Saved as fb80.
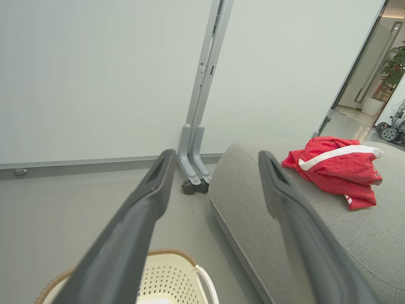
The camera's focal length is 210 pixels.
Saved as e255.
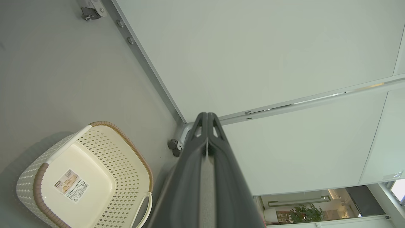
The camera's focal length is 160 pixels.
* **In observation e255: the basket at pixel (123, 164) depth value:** 20in.
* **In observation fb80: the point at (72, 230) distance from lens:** 24in.
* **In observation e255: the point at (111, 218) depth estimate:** 18in.
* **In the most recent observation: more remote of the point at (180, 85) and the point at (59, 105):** The point at (180, 85).
